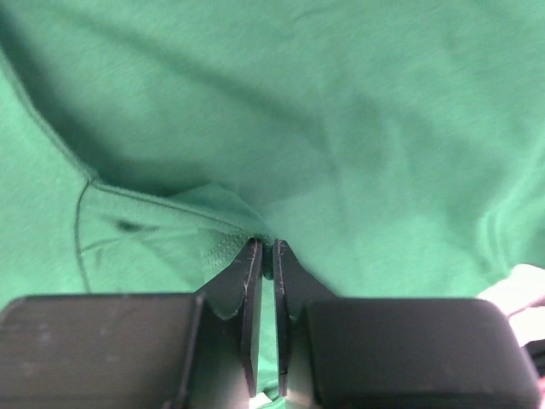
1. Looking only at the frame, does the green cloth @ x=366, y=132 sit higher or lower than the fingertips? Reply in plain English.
In the frame, the green cloth @ x=366, y=132 appears higher than the fingertips.
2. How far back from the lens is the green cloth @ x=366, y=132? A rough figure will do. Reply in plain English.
Relative to the camera, the green cloth @ x=366, y=132 sits at a depth of 17 centimeters.
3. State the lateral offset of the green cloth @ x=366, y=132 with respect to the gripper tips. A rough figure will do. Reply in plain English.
Measured sideways from the fingers, the position of the green cloth @ x=366, y=132 is 5 centimeters to the right.
